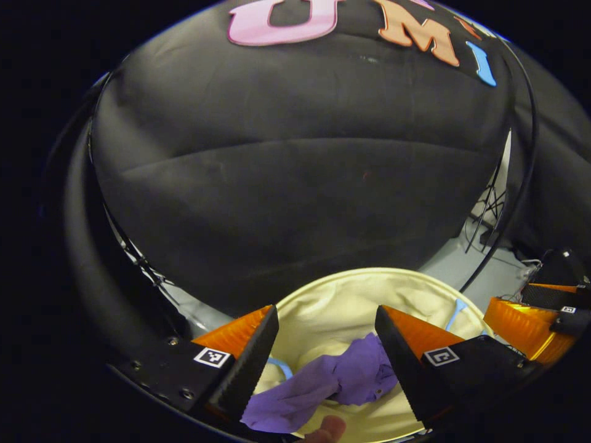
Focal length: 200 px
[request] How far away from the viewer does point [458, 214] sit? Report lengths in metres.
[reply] 0.611 m
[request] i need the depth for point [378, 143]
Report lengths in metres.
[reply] 0.411 m
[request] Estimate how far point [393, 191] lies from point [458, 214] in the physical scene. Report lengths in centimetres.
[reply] 41.7 cm
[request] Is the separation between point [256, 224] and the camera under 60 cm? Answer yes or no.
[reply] yes
